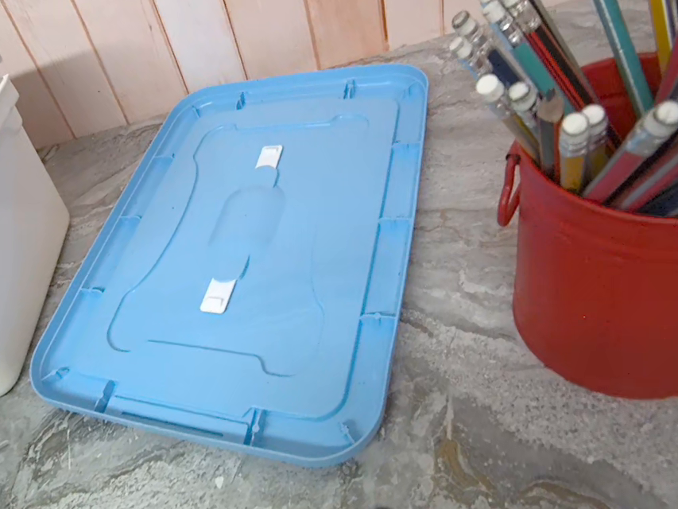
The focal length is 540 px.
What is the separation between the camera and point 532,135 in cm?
22.3

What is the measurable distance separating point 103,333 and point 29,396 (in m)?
0.067

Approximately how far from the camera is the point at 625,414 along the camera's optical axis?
0.291m

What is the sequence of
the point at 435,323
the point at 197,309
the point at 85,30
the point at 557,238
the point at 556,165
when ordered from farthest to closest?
the point at 85,30 > the point at 197,309 > the point at 435,323 > the point at 557,238 > the point at 556,165

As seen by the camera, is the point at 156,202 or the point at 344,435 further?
the point at 156,202

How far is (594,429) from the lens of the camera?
0.289 meters

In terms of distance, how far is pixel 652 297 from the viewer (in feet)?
0.797

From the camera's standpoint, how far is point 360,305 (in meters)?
0.341

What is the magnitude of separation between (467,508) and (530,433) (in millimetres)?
47

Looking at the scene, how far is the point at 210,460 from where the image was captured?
299 millimetres

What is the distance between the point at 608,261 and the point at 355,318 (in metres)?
0.140

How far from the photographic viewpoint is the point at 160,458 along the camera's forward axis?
30.2cm

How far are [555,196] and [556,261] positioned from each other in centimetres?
3.6

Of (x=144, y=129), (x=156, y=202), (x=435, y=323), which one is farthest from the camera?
(x=144, y=129)

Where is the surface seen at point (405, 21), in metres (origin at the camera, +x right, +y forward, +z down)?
(0.056, 0.518, -0.203)

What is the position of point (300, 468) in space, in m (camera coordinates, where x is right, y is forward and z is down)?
(-0.024, 0.290, 0.107)

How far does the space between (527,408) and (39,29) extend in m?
0.510

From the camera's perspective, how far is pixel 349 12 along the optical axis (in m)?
0.505

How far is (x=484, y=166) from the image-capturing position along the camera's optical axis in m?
0.411

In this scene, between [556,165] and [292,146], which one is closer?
[556,165]

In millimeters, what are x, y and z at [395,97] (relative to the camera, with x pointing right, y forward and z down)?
(42, 473, -125)

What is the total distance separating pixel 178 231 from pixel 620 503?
1.012 ft

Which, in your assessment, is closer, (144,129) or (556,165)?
(556,165)
